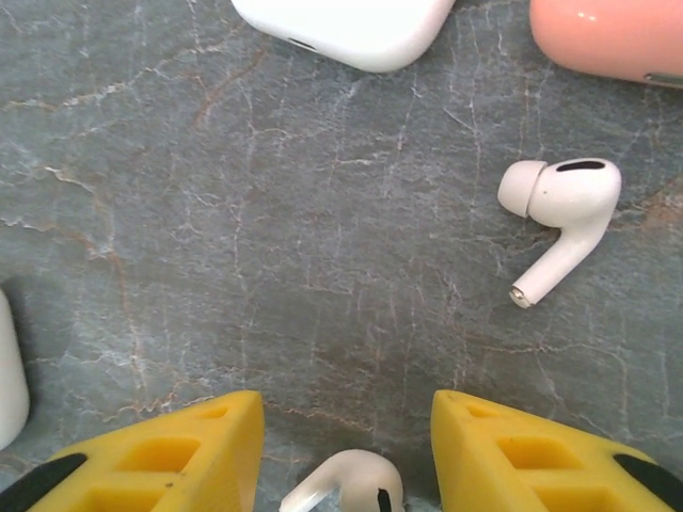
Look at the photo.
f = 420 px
Along the gripper's own axes, the coral-pink case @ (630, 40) is offset from the fingertips by 5 cm right, 7 cm up and 2 cm forward.
From the viewpoint of this photo, the white earbud @ (366, 479) is 9 cm away.
